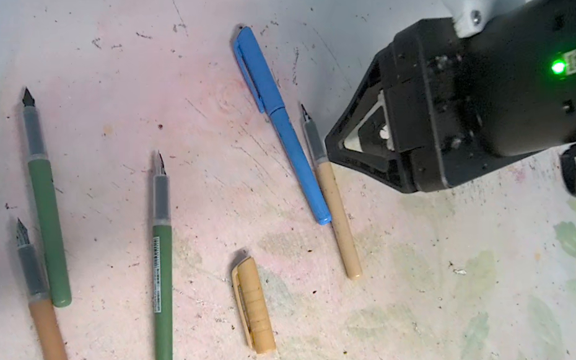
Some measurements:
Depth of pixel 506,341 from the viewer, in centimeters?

31.6

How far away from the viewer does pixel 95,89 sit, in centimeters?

26.5

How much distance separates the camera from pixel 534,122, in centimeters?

19.1

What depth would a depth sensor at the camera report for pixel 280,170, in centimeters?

29.2

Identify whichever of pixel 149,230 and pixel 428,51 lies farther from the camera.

pixel 149,230

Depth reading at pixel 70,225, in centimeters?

23.5

